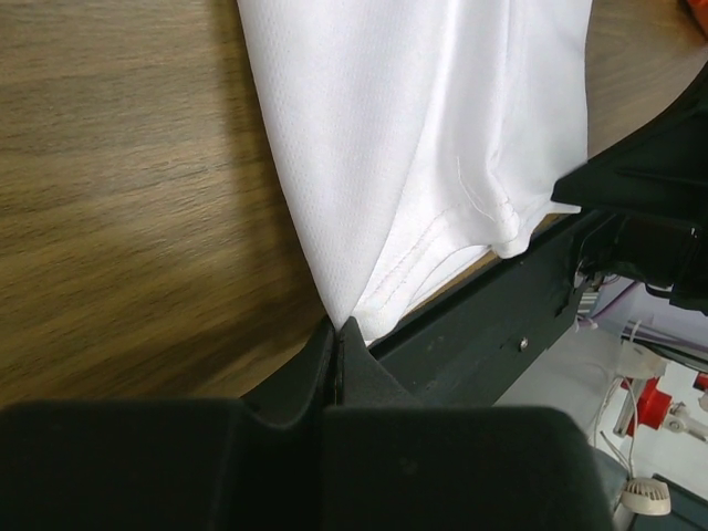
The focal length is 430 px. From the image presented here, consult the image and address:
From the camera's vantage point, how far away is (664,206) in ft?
0.807

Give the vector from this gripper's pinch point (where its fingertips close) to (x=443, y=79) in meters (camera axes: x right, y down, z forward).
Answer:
(0.038, -0.089, 0.009)

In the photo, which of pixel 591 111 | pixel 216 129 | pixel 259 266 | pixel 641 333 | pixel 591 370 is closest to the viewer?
pixel 216 129

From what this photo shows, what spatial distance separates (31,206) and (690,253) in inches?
18.15

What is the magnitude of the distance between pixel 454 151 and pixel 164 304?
12.3 cm

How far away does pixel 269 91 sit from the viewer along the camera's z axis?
11.1 centimetres

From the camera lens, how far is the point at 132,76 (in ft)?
0.310

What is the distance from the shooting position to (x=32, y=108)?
0.277 feet

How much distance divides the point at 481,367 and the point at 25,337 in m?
0.272

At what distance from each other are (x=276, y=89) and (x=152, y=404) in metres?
0.095

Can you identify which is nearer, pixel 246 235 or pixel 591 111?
pixel 246 235

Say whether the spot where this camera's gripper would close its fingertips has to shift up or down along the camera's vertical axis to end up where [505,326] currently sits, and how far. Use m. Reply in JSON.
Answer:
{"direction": "down", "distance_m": 0.022}

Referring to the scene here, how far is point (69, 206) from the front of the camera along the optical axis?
94 millimetres

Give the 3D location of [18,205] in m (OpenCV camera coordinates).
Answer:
(-0.069, -0.013, 0.087)

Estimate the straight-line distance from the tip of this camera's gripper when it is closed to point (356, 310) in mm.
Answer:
8

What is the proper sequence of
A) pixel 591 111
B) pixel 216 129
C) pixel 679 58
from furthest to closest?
1. pixel 679 58
2. pixel 591 111
3. pixel 216 129

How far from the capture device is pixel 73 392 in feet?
0.353

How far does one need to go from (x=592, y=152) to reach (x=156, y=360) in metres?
0.337

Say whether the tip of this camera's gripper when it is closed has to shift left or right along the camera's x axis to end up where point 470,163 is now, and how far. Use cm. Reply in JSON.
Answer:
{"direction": "right", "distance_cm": 5.3}

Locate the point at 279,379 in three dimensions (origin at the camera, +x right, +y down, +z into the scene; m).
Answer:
(-0.016, 0.023, 0.090)

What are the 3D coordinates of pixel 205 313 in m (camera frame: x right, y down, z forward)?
(-0.045, 0.013, 0.128)

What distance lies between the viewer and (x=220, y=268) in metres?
0.127

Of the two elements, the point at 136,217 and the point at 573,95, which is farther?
the point at 573,95

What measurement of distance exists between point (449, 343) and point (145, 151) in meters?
0.200

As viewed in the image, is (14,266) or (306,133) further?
(306,133)

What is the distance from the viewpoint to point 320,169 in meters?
0.122

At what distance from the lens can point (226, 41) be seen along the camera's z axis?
0.106 m
